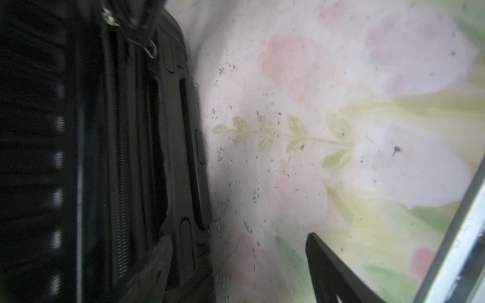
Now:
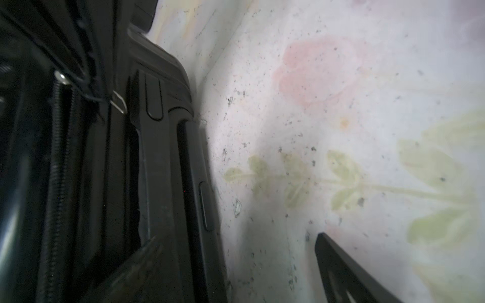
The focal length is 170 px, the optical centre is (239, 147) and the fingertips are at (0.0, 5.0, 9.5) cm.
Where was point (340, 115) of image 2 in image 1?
[299, 92]
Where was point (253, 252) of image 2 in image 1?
[230, 182]
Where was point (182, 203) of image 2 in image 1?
[183, 142]
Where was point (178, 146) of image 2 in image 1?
[180, 100]
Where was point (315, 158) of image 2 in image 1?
[280, 120]
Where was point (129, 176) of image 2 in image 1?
[149, 112]
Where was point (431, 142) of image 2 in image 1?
[342, 114]
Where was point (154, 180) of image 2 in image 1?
[172, 118]
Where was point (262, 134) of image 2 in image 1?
[245, 100]
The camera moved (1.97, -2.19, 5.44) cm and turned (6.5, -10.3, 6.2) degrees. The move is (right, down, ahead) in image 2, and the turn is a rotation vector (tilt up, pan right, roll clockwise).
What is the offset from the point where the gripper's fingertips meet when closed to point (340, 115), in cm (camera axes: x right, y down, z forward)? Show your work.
Same point in image 1: (299, 92)
Lens distortion: small, but non-square pixels can throw off triangulation
Depth by eye ≈ 12.0 cm
Right of the camera = (x − centre x) × depth / focal length = (340 − 239) × 12.0 / 170 = 7.1 cm
Down from the camera = (y − centre y) × depth / focal length = (115 − 147) × 12.0 / 170 = -2.3 cm
Offset = (right, down, depth) − fingertips = (7.1, -2.3, 12.0) − (0.0, 5.0, 9.5) = (7.1, -7.3, 2.5) cm
If I closed now, would that point be between the fingertips? no
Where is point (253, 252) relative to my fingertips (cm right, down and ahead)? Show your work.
Same point in image 1: (230, 182)
Lens distortion: small, but non-square pixels can throw off triangulation
Depth by eye ≈ 14.7 cm
Right of the camera ≈ 1.2 cm
Down from the camera ≈ 8.5 cm
Offset = (right, down, depth) − fingertips = (1.2, 8.5, 14.7) − (0.0, 5.0, 9.5) = (1.2, 3.5, 5.2) cm
If I closed now, would that point be between the fingertips? no
